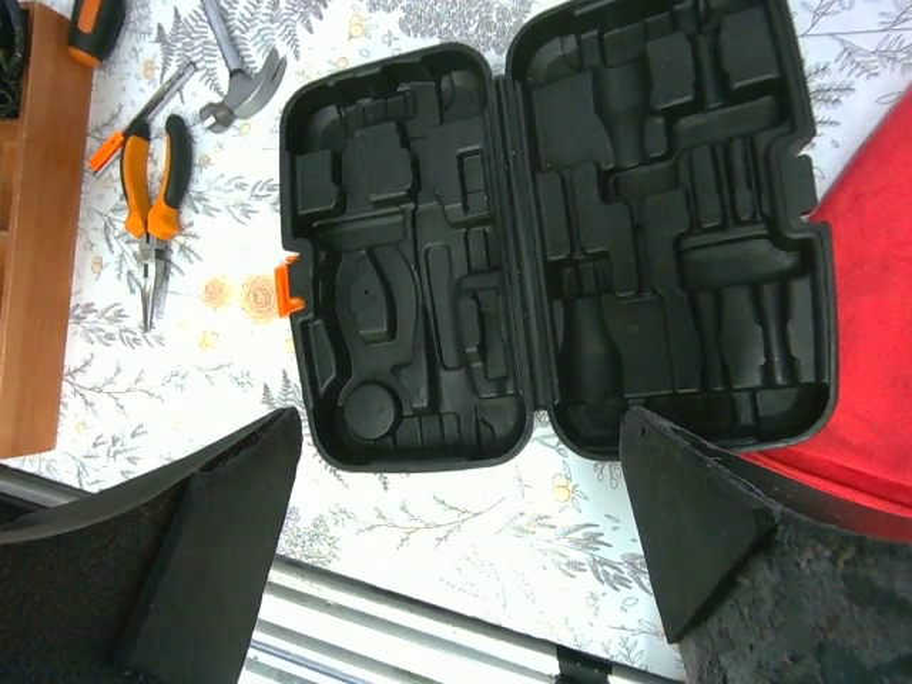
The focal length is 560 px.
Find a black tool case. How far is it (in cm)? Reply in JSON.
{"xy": [572, 235], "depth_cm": 31.8}
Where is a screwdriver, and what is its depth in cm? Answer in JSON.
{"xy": [96, 22], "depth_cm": 42.1}
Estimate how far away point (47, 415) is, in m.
0.452
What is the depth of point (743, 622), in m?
0.083
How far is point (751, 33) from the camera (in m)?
0.275
